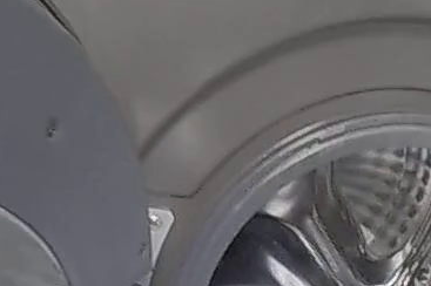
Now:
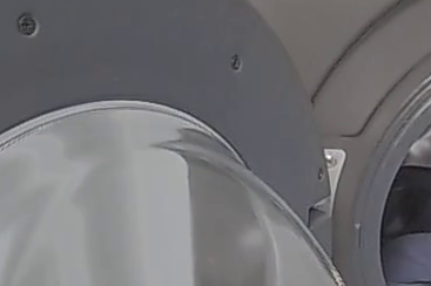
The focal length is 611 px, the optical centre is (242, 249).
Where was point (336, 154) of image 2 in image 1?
[163, 215]
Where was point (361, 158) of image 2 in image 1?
[190, 224]
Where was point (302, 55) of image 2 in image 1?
[138, 99]
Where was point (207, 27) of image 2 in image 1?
[17, 84]
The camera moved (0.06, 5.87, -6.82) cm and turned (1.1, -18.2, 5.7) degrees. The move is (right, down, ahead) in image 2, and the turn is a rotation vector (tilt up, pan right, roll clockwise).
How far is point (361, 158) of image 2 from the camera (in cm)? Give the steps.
Same point in image 1: (190, 224)
Lens distortion: small
With the camera's turn undone = (190, 224) rotated by (-1.1, 18.2, -5.7) degrees = (385, 231)
Disparity in y = 231 - 158 = 73 px
Pixels from centre = 231 - 249 = -18 px
Depth = (focal length × move down - pixels from centre × move ahead) / disparity = (611 × 5.87 - (-18) × (-6.82)) / 73 = (3586.57 - 122.76) / 73 = 3463.81 / 73 = 47.4 cm
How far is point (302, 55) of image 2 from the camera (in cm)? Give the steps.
Same point in image 1: (138, 99)
Lens distortion: too large to triangulate
Estimated depth ≈ 43.1 cm
